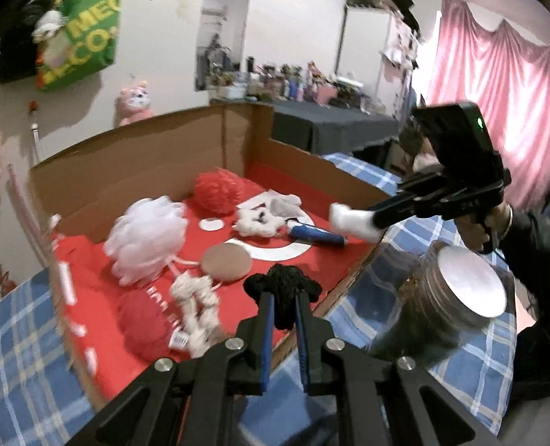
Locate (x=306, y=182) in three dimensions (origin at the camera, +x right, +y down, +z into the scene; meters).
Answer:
(0.049, -0.064, 0.364)

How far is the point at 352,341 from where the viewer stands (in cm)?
18.7

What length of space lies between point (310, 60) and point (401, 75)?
0.839 metres

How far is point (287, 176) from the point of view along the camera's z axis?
0.383m

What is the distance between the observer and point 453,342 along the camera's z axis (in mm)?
92

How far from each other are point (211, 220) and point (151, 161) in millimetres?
118

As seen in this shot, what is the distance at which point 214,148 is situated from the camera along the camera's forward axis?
34.1 centimetres

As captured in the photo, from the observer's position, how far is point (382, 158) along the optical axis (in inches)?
66.09

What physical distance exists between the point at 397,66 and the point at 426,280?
1.991 m

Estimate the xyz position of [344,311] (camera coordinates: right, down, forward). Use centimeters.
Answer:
(6.7, 8.5, 20.6)

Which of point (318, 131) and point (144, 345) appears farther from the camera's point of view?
point (318, 131)

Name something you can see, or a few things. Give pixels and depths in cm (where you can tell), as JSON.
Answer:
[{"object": "cardboard box", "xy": [131, 167], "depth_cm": 24.9}, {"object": "blue checked bed cover", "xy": [18, 357]}]

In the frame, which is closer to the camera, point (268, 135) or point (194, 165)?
point (194, 165)

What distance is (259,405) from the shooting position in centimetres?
13.1

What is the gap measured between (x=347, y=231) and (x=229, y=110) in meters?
0.256

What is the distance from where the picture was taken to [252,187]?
1.287 ft

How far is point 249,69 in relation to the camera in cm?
116.4

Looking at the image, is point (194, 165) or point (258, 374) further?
point (194, 165)
